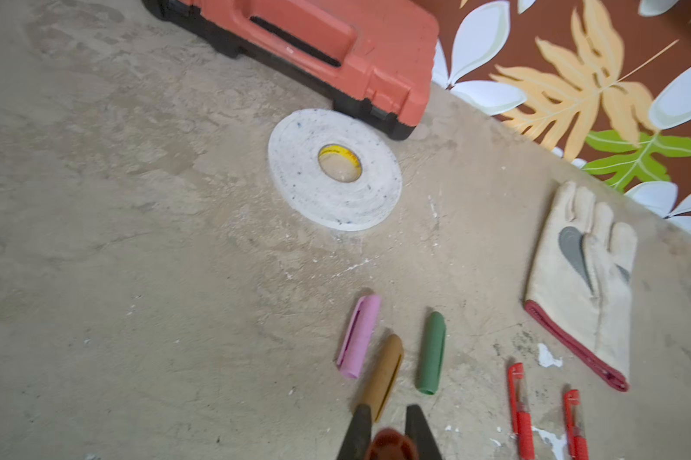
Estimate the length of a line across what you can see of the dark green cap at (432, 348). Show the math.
Actual size ≈ 5.8 cm
Edge pixels: (425, 393), (438, 312)
Apparent size = sqrt((438 - 425)^2 + (393 - 312)^2) = 82 px
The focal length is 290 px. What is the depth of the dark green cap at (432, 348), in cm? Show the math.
Distance = focal length * actual size / apparent size = 290 * 5.8 / 82 = 20.5 cm
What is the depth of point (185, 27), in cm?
26.2
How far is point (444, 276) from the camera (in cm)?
26.6
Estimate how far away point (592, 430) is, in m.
0.26
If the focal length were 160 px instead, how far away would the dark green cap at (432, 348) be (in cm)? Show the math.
Distance = focal length * actual size / apparent size = 160 * 5.8 / 82 = 11.3 cm
